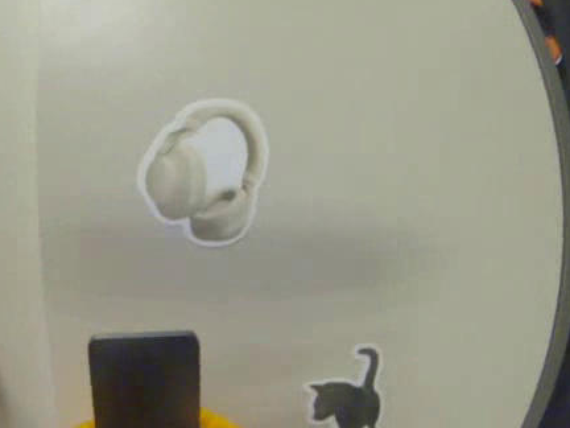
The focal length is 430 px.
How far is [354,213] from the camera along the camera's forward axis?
0.556 feet

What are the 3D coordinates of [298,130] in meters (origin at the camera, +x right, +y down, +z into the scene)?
(0.007, -0.036, 0.163)

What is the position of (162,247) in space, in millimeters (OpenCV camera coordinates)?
(-43, 14, 146)

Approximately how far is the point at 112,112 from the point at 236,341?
107mm

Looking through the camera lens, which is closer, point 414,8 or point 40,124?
point 40,124

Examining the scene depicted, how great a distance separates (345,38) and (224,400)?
0.18 m

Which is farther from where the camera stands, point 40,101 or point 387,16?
point 387,16

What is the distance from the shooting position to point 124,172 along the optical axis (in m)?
0.14

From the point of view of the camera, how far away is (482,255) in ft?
0.63

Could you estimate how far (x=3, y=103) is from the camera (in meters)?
0.13

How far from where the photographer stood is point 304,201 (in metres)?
0.16

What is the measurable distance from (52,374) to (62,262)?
51 mm

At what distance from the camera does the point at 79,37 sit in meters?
0.14

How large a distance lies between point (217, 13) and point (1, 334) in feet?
0.56

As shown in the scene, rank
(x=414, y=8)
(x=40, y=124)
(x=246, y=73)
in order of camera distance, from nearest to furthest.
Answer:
1. (x=40, y=124)
2. (x=246, y=73)
3. (x=414, y=8)

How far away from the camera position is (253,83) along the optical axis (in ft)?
0.52

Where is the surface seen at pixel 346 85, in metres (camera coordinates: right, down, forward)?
(0.029, -0.060, 0.171)

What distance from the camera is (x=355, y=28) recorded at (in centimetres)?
17.5

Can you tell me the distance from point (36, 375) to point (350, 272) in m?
0.13

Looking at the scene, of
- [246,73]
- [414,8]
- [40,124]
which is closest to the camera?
[40,124]

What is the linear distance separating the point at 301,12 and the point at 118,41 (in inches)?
3.12

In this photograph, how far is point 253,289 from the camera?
0.511 ft
